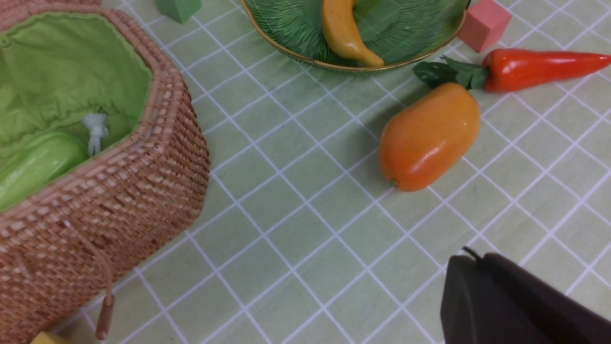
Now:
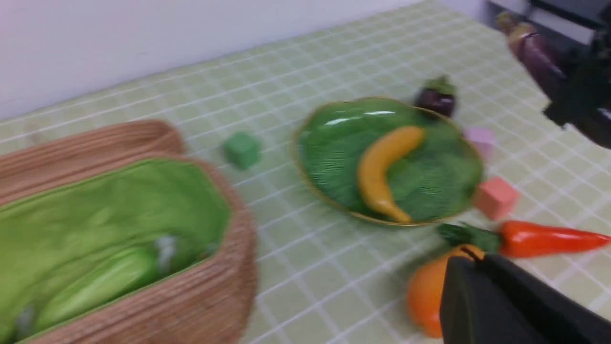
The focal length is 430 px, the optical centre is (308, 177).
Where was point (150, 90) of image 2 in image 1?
out of view
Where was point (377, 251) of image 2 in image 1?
[347, 104]
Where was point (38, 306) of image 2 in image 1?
out of view
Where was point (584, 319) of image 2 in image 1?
on the gripper
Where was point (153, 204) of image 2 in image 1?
[64, 76]
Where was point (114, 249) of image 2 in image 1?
[33, 136]
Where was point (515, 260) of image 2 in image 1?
[501, 94]
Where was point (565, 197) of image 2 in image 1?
[562, 15]
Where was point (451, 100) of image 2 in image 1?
out of view
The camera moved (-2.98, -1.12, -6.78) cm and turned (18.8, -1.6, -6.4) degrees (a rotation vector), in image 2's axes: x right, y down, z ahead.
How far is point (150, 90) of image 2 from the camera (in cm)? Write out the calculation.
Same point in image 1: out of view, so can't triangulate
Depth by eye ≈ 73.8 cm
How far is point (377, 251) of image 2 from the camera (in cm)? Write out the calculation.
Same point in image 1: (347, 104)
Lens distortion: small
Corrected for the turn = (347, 104) rotated by (-18.8, 1.6, 6.4) degrees = (359, 252)
Shift in x = 359 - 377 = -18 px
Pixels from centre = 359 - 308 = 51 px
Depth = (focal length · move right - pixels from centre · move ahead) / shift = (430 · (-2.98) - 51 · (-6.78)) / (-18) = (-1281.4 - (-345.78)) / (-18) = -935.62 / (-18) = 52.0 cm
